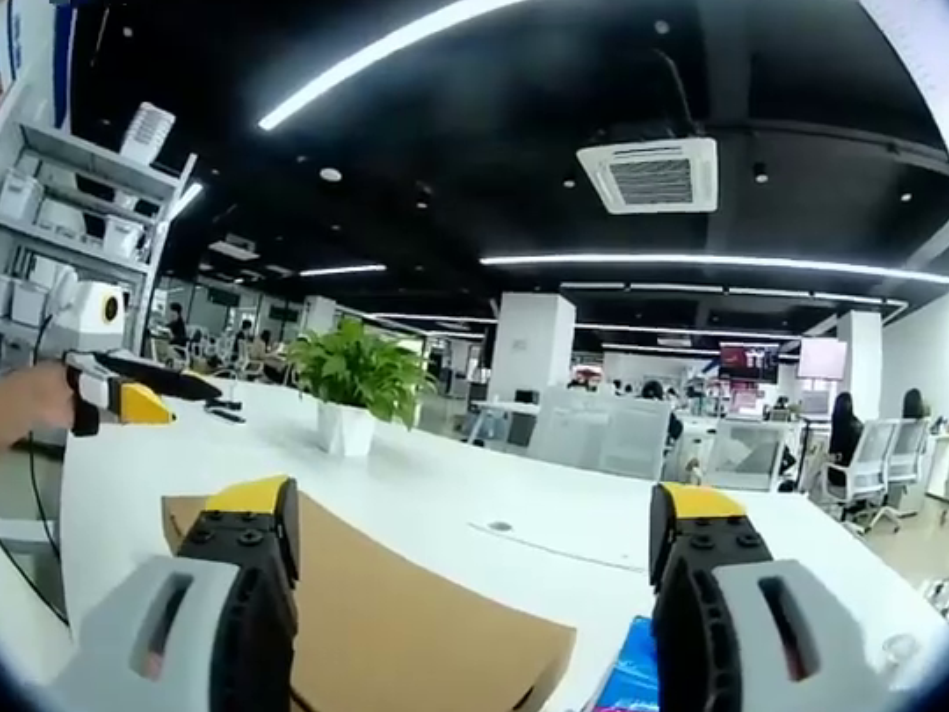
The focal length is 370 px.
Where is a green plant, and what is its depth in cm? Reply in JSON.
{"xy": [348, 366], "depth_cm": 79.7}
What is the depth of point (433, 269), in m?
5.111
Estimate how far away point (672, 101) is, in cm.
175.6
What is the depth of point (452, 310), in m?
5.286
